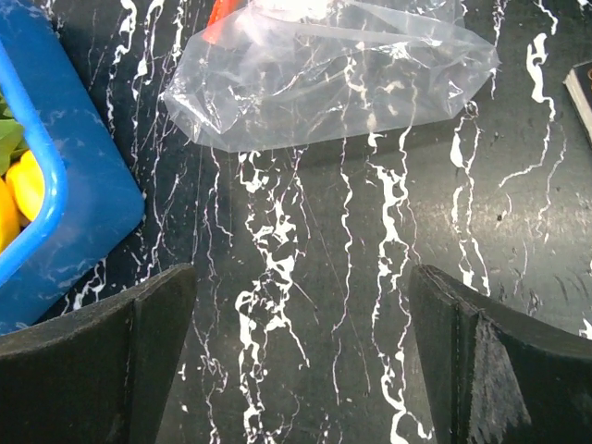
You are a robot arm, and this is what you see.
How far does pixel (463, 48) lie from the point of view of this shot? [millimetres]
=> 258 mm
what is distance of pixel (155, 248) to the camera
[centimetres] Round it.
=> 42 cm
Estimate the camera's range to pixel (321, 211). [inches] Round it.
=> 14 in
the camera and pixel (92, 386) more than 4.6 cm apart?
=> yes
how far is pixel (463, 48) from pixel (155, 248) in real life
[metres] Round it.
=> 0.33 m
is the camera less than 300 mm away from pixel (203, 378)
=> no
